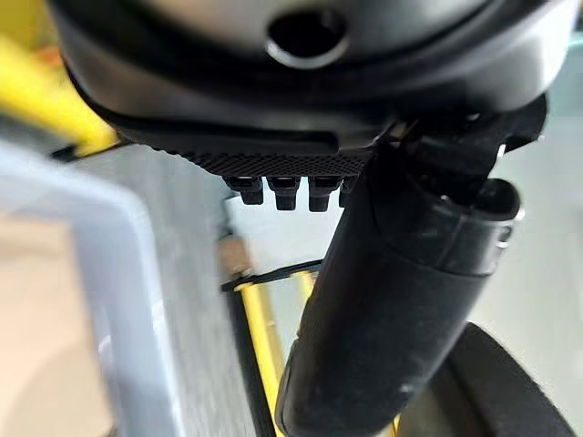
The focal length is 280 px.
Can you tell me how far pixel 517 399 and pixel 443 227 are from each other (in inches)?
2.24

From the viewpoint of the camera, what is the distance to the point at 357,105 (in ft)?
0.177

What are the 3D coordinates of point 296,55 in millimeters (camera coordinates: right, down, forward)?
(-1, -30, 48)

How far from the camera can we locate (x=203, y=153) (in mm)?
72

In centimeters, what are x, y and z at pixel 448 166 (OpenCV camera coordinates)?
(2.8, -1.2, 5.4)

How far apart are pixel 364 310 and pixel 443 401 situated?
34 mm

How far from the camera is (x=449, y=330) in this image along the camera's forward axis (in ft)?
0.207

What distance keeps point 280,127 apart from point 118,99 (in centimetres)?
3.1

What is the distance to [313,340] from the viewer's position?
76 mm

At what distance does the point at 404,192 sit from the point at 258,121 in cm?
3.3

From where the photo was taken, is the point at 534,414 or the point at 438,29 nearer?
the point at 438,29

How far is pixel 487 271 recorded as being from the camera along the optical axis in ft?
0.197

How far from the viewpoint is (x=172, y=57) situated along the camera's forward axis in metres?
0.048

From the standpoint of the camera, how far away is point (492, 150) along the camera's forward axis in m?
0.054

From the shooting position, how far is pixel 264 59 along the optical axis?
0.048 meters

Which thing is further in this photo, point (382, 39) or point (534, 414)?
point (534, 414)

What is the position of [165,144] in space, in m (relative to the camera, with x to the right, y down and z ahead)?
(-0.032, -0.020, 0.064)

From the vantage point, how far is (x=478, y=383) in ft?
0.228

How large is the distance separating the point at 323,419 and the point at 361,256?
4.9 centimetres

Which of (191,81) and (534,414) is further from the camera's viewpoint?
(534,414)
